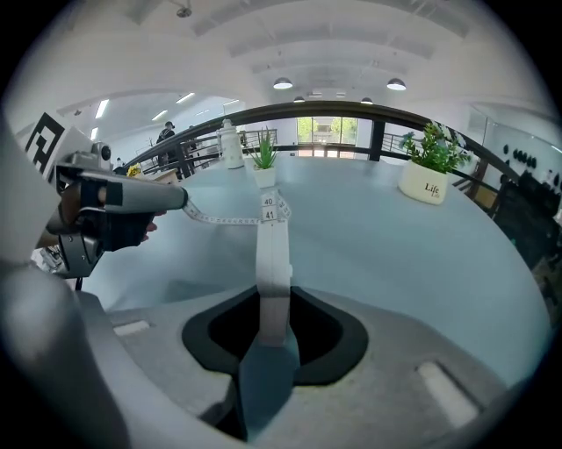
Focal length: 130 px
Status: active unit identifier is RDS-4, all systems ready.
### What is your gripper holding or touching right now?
The gripper's tip is at a white measuring tape, which it appears to be gripping.

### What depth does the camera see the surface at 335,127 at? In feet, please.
About 15.7 feet

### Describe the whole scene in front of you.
You are at a pale blue-grey table with potted green plants and a white bottle on it. Another gripper-like device is on the left, and a strip of measuring tape runs between it and your gripper. Behind the table is a bright indoor space with a dark railing, hanging lamps and windows.

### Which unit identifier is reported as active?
RDS-4

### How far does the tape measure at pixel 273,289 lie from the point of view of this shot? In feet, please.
About 0.3 feet

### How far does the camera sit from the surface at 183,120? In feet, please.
About 12.3 feet

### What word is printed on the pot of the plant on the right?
Life

